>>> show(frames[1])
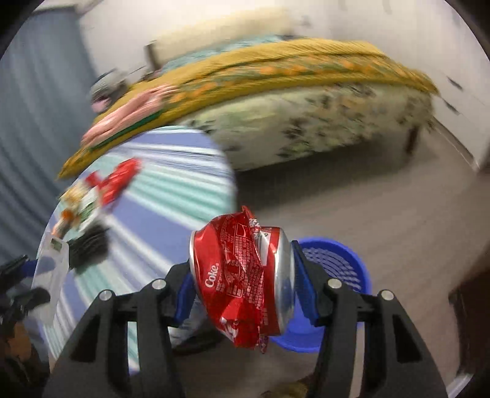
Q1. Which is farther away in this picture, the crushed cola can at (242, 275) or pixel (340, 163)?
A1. pixel (340, 163)

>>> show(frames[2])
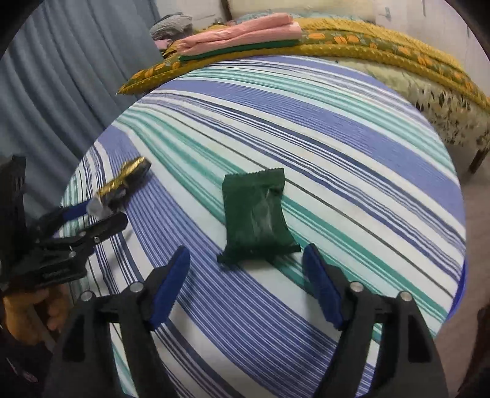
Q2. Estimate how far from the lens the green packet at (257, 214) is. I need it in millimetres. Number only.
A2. 125

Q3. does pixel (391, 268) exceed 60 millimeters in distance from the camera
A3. yes

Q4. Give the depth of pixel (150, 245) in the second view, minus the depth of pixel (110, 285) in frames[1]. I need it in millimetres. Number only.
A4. -52

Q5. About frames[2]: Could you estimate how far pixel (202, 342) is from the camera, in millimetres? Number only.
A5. 101

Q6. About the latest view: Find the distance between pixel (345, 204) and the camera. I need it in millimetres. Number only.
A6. 134

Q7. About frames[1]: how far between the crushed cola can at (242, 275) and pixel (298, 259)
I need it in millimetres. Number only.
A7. 33

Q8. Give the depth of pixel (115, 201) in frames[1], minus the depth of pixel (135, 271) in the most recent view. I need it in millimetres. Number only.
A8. 181

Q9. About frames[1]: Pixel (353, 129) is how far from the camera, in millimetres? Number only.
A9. 588

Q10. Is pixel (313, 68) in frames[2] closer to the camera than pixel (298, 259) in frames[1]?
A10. no

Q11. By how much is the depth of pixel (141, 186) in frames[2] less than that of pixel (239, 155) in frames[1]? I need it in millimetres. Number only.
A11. 417

